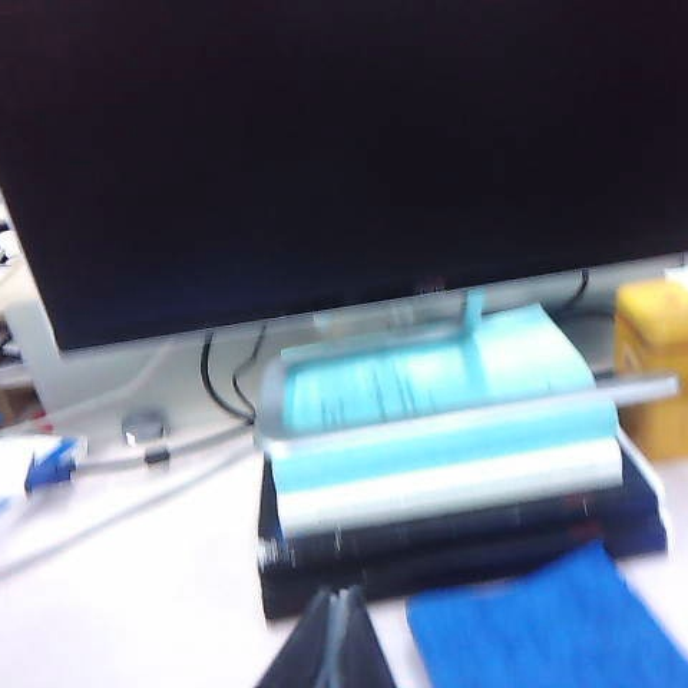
If a cloth is pulled across the picture starting from the left edge, which gets covered first: the rag at x=553, y=628 or the monitor at x=361, y=159?
Answer: the monitor
If the monitor at x=361, y=159 and the rag at x=553, y=628 were swept rightward together in the camera's view, which of the rag at x=553, y=628 or the monitor at x=361, y=159 would be at the back, liable to be bumped from behind?
Answer: the monitor
